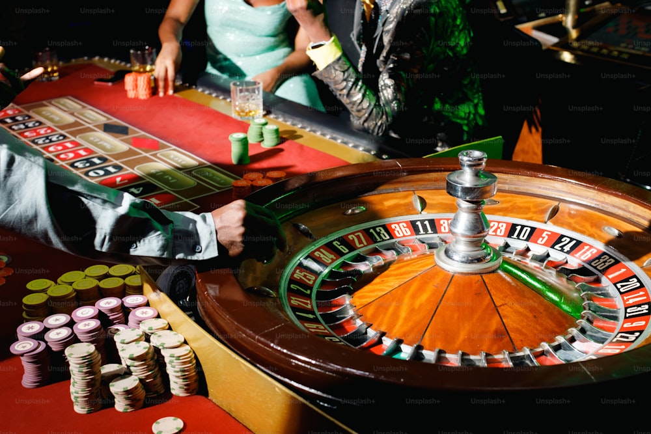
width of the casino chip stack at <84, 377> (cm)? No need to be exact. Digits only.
3
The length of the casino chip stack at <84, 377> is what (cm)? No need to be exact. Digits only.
8
